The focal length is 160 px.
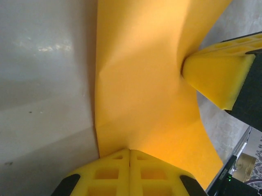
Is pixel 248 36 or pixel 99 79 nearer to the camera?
pixel 99 79

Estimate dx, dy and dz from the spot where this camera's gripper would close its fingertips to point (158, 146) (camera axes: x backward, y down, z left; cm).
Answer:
(-2.2, 0.0, -2.1)

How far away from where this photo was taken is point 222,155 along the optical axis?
31.8 centimetres

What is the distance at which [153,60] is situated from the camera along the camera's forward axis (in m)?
0.087

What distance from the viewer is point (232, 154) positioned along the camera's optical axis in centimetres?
41.6

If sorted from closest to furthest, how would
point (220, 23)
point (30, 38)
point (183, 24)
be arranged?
point (30, 38) → point (183, 24) → point (220, 23)

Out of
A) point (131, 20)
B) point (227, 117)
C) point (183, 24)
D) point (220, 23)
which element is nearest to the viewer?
point (131, 20)

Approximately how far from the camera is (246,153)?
0.592 m

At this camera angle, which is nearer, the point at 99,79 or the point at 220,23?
the point at 99,79

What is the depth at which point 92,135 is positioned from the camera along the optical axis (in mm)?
73

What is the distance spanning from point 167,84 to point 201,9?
2.21 inches

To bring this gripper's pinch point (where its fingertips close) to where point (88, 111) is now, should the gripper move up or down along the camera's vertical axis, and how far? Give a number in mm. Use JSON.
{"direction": "up", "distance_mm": 29}

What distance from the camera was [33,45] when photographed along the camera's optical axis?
0.048 m

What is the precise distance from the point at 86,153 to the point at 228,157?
0.413 meters

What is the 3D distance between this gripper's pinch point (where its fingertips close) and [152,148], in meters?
0.023

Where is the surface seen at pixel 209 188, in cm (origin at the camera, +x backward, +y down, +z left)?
(-32.3, 18.2, -16.4)

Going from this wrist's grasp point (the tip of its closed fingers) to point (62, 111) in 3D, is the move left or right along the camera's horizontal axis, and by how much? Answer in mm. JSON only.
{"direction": "left", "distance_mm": 25}

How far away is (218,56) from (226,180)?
372 mm

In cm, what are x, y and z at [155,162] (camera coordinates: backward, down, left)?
(-7.4, 2.9, -1.2)

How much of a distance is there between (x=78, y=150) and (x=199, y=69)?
85mm

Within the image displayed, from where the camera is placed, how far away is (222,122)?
245mm

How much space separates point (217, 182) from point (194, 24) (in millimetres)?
362

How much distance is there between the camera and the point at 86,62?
62mm

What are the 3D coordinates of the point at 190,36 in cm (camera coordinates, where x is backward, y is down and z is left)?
(-10.7, -4.2, -4.1)

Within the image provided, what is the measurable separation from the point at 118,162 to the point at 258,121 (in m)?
0.082

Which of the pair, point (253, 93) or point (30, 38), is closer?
point (30, 38)

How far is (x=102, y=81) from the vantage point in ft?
0.219
